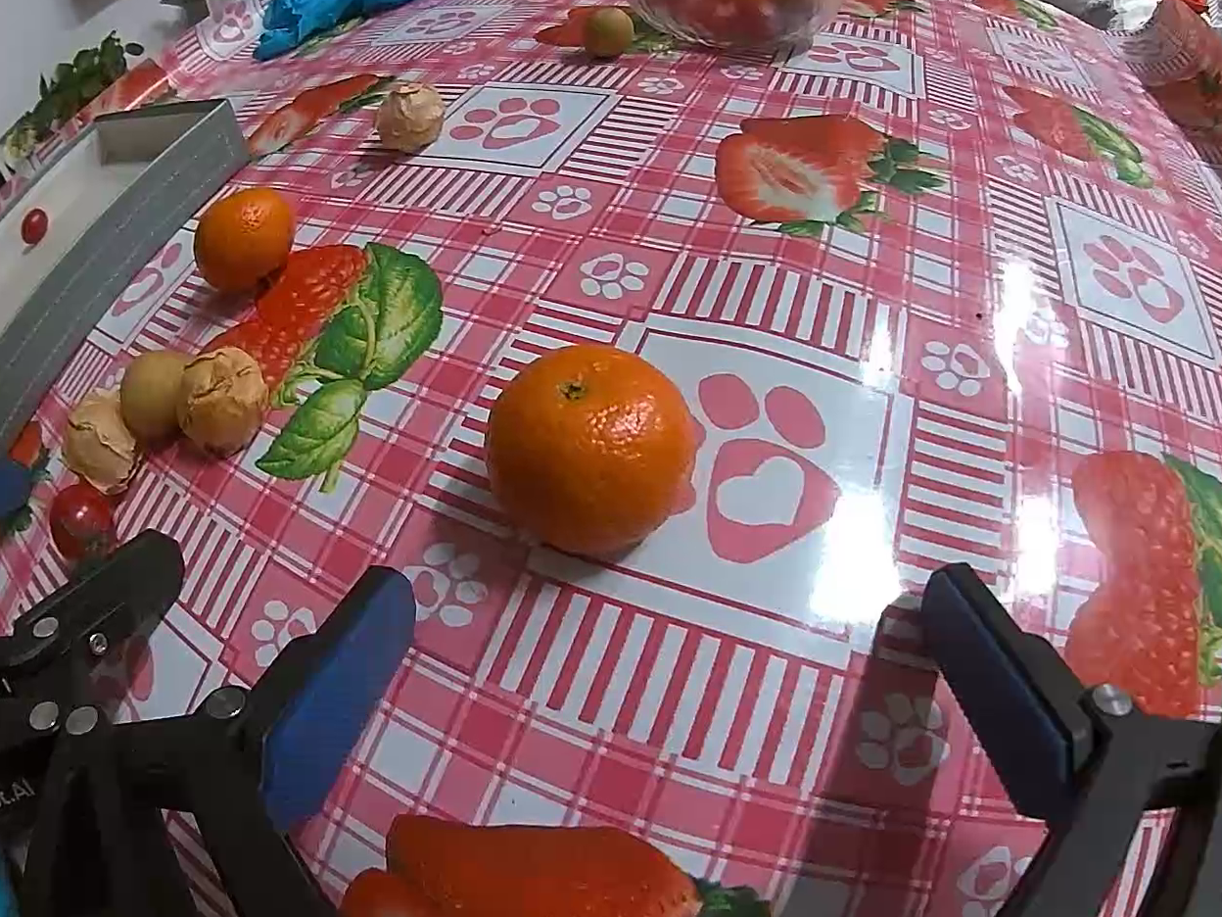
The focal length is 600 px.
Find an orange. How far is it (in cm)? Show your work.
Pixel: (590, 442)
Endpoints: (501, 394), (679, 501)
Span in pixels = sqrt((679 - 501)^2 + (501 - 394)^2) = 208 px
Real span: about 3.6 cm
Depth = focal length * real span / span in pixels = 600 * 3.6 / 208 = 10.4 cm
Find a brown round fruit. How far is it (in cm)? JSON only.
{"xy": [607, 35], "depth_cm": 24.3}
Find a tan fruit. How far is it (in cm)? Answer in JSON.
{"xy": [150, 384], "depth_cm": 12.1}
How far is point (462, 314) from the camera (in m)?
0.157
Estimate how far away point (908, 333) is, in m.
0.152
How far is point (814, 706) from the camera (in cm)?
9.9
